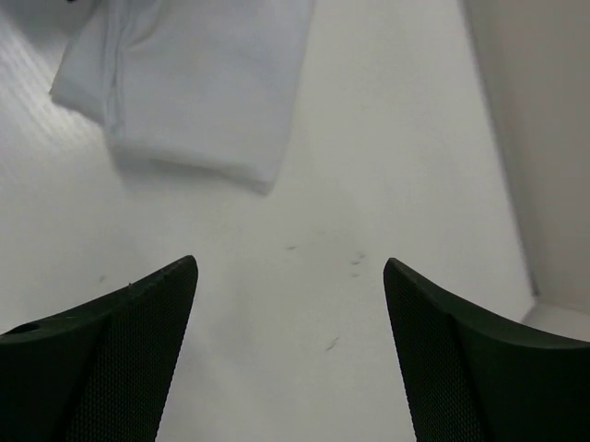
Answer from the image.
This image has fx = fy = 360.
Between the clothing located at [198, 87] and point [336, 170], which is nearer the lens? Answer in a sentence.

The clothing located at [198, 87] is closer.

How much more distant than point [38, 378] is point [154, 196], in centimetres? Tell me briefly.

21.2 cm.

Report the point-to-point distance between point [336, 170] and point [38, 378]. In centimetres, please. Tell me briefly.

About 31.5 cm.

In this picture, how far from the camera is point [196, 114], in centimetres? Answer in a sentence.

Its depth is about 27.7 cm.

